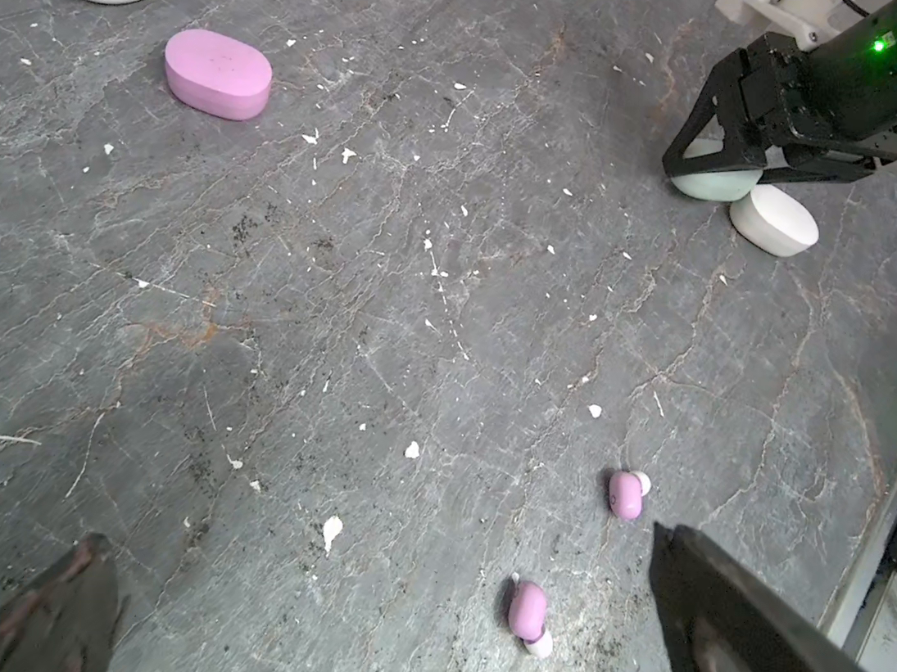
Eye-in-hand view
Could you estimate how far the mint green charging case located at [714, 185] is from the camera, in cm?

39.1 centimeters

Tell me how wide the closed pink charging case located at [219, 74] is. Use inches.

2.3 inches

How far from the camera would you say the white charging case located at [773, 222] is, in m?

0.400 meters

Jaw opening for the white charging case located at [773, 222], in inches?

2.3 inches

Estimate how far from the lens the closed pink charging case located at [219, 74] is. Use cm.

31.0 centimeters

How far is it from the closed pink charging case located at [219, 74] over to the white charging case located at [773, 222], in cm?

39.2 centimeters

